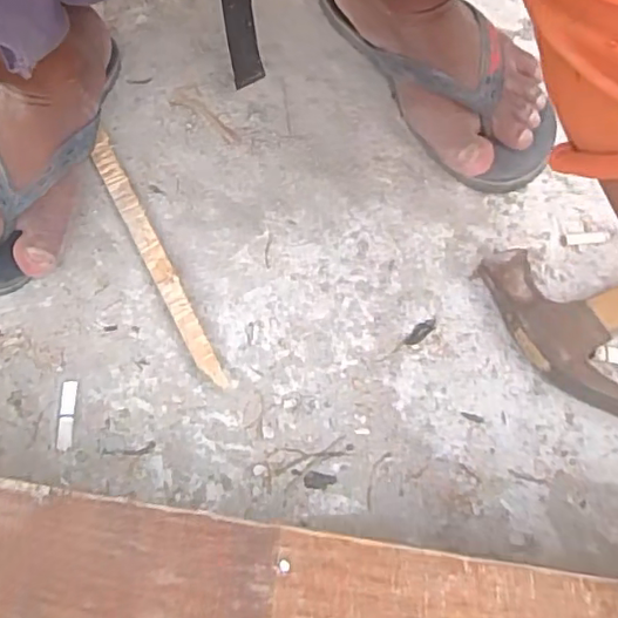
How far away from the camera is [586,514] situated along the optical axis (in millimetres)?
429

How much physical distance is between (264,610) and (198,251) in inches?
9.19

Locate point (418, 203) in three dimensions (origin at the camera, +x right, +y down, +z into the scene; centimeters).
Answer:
(7.8, -7.9, 48.5)

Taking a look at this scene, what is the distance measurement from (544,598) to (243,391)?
0.622 ft

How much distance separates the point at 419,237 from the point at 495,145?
85 mm

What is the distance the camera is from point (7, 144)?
1.383 feet

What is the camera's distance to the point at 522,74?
1.624 ft

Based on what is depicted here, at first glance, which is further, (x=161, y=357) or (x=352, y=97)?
(x=352, y=97)

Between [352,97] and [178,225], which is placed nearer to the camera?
[178,225]

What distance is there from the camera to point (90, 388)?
16.63 inches

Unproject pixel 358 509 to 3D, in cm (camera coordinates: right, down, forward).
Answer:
(2.6, 11.3, 41.5)

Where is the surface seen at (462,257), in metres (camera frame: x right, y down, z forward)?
(0.104, -0.039, 0.474)

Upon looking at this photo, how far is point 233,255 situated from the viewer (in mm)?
461

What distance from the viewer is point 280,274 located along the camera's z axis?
0.458 meters

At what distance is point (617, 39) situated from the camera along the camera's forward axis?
245 mm

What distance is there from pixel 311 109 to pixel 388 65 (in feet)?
0.225

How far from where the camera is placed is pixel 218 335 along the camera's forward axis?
17.36 inches

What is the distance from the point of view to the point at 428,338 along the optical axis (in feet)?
1.485

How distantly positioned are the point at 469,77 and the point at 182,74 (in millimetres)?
226

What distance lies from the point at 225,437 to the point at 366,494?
0.089 meters

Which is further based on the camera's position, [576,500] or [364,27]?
[364,27]
